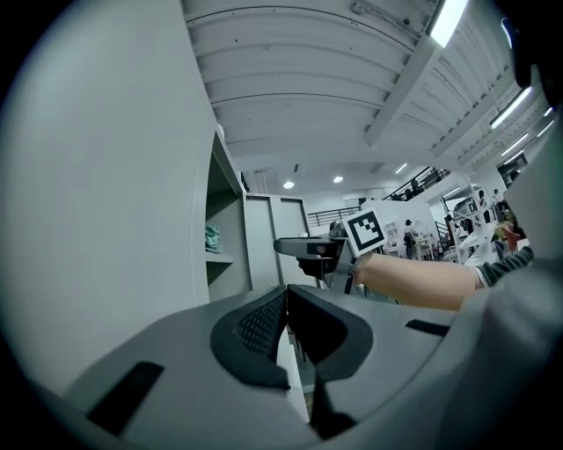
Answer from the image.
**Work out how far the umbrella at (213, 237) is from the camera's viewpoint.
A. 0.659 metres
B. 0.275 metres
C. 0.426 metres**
B.

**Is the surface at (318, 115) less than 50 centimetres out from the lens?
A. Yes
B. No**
B.

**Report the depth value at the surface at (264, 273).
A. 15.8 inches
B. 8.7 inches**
A.

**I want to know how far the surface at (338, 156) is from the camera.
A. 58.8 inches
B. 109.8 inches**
A.

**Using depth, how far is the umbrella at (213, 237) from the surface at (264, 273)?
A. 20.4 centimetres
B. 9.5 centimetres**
A.

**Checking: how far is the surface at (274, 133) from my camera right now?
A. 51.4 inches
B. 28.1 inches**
A.

